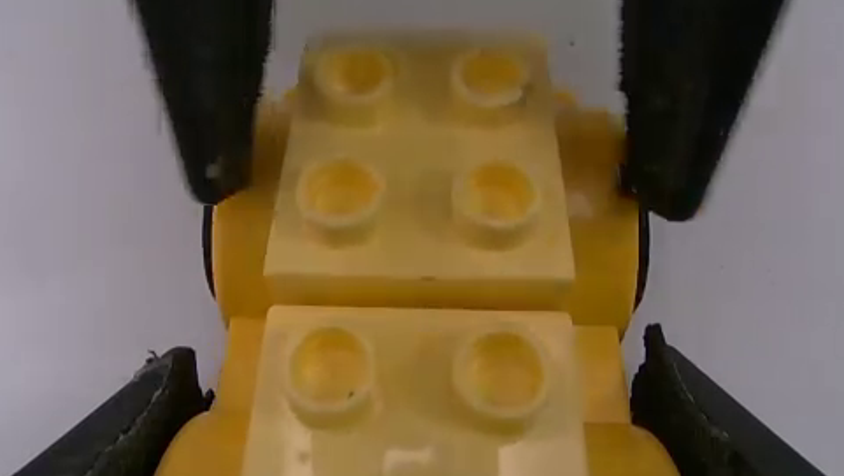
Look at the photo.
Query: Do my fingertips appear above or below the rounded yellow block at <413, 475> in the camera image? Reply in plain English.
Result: The fingertips appear above the rounded yellow block at <413, 475> in the camera image.
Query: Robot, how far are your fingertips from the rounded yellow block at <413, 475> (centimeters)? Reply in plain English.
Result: The rounded yellow block at <413, 475> lies roughly 3.6 cm from the fingertips.
